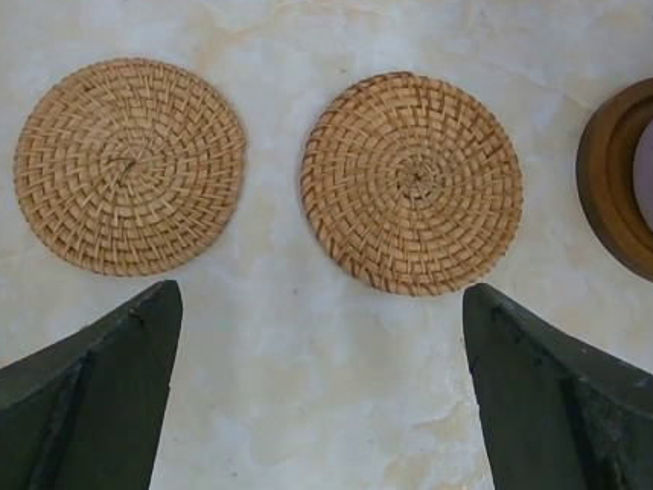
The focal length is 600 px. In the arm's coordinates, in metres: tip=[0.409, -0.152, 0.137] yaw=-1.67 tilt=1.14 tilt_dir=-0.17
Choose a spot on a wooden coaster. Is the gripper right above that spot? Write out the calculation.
Wooden coaster: at (410, 172)
Where the gripper would land: (285, 335)
Gap right in the image ≈ 0.057 m
Gap up in the image ≈ 0.075 m
Image right, in the arm's axes = (cos(yaw), sin(yaw)) = (cos(-1.67), sin(-1.67)) = (-0.099, -0.995)
Image up, in the arm's axes = (-sin(yaw), cos(yaw)) = (0.995, -0.099)
Move = gap right · image right + gap up · image up = 0.057 · (-0.099, -0.995) + 0.075 · (0.995, -0.099) = (0.069, -0.064) m
Target = tip + move = (0.409, -0.152) + (0.069, -0.064) = (0.478, -0.216) m
Length of the move = √(0.069² + (-0.064)²) = 0.094 m
Lined up (within 0.02 m)? 0.094 ≥ 0.02, so no
